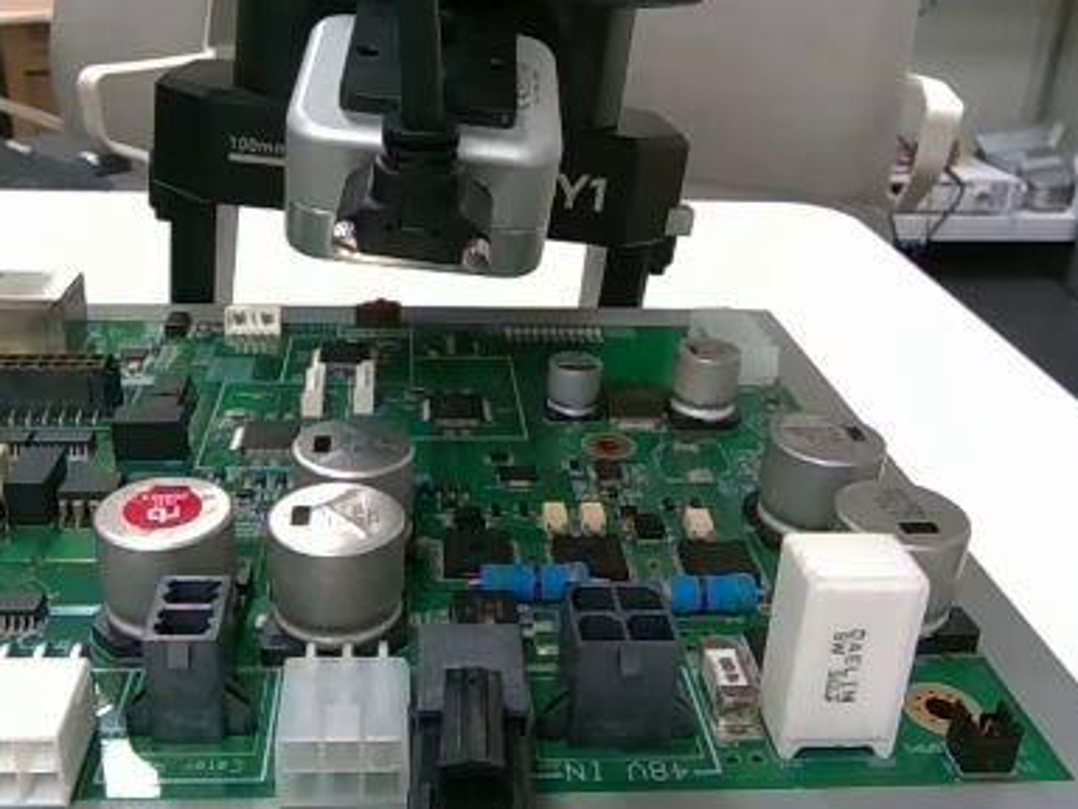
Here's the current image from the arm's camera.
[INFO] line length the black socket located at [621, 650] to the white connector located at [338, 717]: 1.2 in.
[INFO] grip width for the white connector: 0.5 in.
